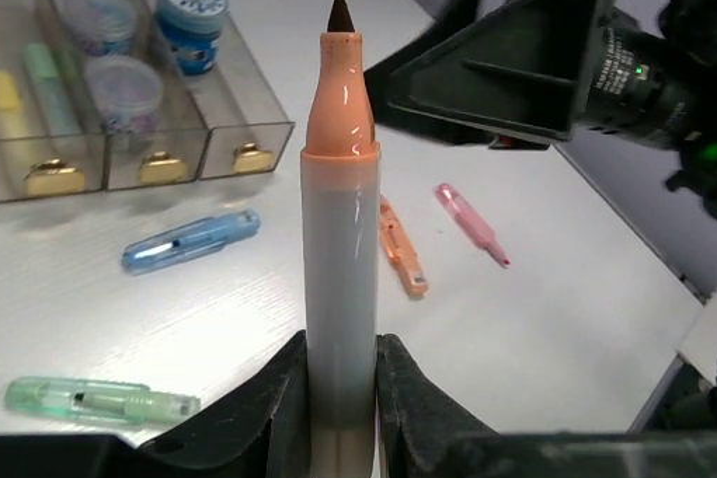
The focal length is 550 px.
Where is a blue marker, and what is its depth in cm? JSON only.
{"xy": [201, 239], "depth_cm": 45.1}
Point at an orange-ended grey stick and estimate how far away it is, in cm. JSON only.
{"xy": [341, 154], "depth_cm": 9.3}
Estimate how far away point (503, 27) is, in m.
0.229
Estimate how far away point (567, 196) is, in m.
0.735
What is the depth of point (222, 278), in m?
0.452
